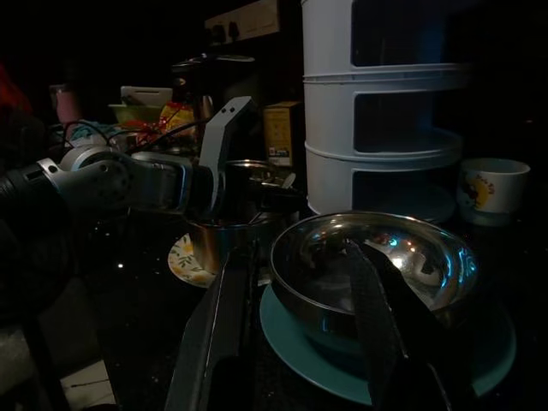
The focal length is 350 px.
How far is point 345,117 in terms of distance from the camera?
0.453 meters

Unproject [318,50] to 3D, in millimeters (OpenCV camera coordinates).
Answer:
(57, -198, 458)

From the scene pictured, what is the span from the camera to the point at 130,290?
410mm

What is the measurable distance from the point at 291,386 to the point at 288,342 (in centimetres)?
3.5

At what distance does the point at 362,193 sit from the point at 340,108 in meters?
0.130

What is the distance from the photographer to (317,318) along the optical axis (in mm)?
241

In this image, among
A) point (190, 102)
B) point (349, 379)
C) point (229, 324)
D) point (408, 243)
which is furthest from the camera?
point (190, 102)

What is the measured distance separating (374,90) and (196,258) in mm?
307

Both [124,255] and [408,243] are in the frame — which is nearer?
[408,243]

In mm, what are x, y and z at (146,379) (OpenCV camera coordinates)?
(-110, 154, 292)

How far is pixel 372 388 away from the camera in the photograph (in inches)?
2.98

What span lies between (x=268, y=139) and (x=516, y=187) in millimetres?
501

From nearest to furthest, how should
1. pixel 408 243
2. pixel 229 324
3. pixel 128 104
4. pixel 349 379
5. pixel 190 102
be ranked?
pixel 229 324 → pixel 349 379 → pixel 408 243 → pixel 190 102 → pixel 128 104

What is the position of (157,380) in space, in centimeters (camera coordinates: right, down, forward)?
(-10.0, 15.4, 29.0)

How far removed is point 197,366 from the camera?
6.4 centimetres

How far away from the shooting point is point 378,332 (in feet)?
0.254

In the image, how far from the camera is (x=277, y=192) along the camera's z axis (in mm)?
392

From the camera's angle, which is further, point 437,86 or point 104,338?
point 437,86

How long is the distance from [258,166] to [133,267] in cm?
29.7

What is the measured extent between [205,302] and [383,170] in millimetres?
408

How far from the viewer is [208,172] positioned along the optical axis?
1.202 ft

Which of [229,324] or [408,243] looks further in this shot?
[408,243]

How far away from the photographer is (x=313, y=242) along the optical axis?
34.7 centimetres
